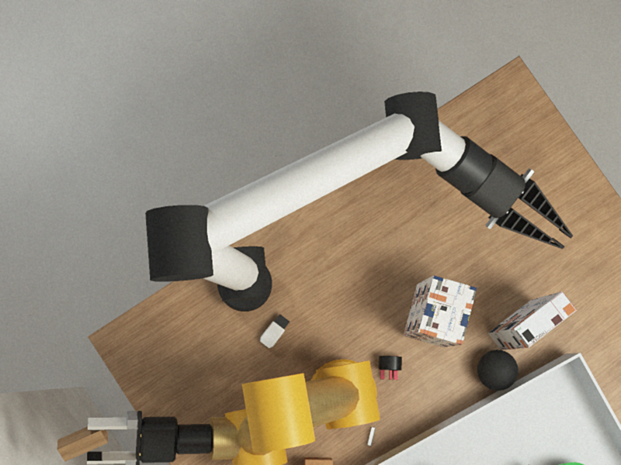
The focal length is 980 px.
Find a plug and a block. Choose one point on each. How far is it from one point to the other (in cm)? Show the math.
Plug: at (274, 331), depth: about 160.9 cm
Block: at (81, 442), depth: about 145.8 cm
Gap across the image: about 32.1 cm
Depth gap = 160.9 - 145.8 = 15.1 cm
Straight-line distance = sqrt(gap across the image^2 + depth gap^2) = sqrt(32.1^2 + 15.1^2) = 35.5 cm
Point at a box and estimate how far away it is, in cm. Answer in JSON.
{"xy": [440, 311], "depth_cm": 148.2}
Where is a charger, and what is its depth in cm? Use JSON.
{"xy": [390, 366], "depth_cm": 159.3}
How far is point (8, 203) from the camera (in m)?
2.506
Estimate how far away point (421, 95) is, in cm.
125.3
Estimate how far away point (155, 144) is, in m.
2.547
